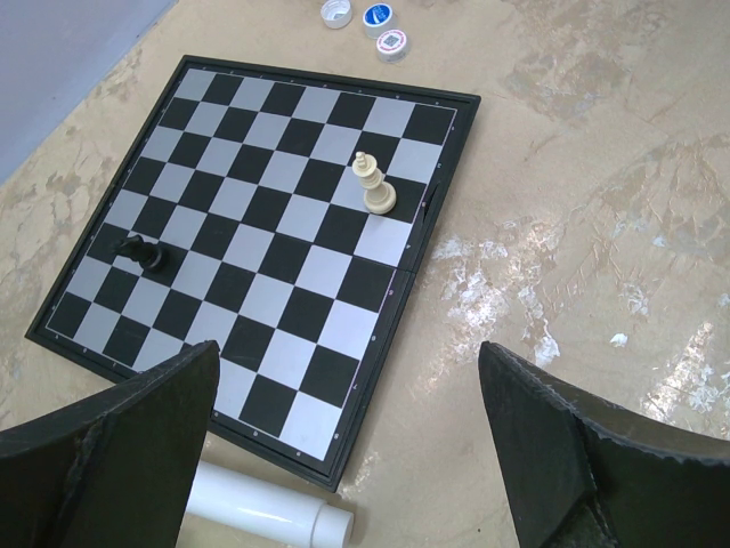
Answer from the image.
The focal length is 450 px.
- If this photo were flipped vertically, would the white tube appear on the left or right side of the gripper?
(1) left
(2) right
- 1
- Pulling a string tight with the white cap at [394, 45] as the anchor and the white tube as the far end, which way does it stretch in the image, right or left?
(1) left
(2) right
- 1
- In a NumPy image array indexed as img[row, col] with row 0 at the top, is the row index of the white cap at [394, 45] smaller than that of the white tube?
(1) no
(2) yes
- 2
